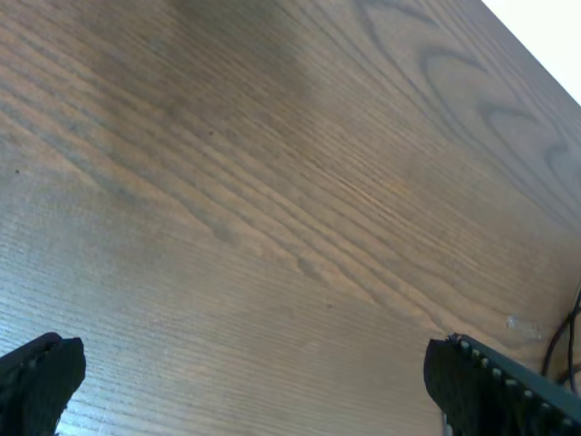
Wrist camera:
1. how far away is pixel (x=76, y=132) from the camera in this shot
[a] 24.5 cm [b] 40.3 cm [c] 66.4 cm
a
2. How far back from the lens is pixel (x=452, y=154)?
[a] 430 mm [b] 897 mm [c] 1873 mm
a
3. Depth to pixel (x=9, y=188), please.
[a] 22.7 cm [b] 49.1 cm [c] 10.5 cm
a
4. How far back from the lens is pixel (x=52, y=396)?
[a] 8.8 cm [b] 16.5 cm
a
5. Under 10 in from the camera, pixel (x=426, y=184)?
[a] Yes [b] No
b
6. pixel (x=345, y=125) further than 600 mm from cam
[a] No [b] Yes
a
